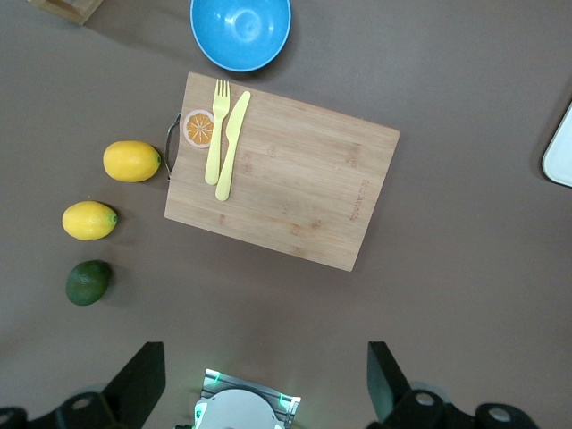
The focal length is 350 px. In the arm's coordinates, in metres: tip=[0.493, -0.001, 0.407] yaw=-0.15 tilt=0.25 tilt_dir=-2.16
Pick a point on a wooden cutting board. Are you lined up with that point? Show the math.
Wooden cutting board: pixel (295, 179)
Where the gripper would land: (309, 179)
Gap right in the image ≈ -0.022 m
Gap up in the image ≈ 0.000 m
Image right, in the arm's axes = (cos(yaw), sin(yaw)) = (cos(-0.15), sin(-0.15)) = (0.989, -0.149)
Image up, in the arm's axes = (-sin(yaw), cos(yaw)) = (0.149, 0.989)
Move = gap right × image right + gap up × image up = -0.022 × (0.989, -0.149) + 0.000 × (0.149, 0.989) = (-0.022, 0.003) m
Target = tip + move = (0.493, -0.001) + (-0.022, 0.003) = (0.471, 0.002) m
Distance to move = √((-0.022)² + 0.003²) = 0.022 m
Lined up (within 0.02 m)? 0.022 ≥ 0.02, so no
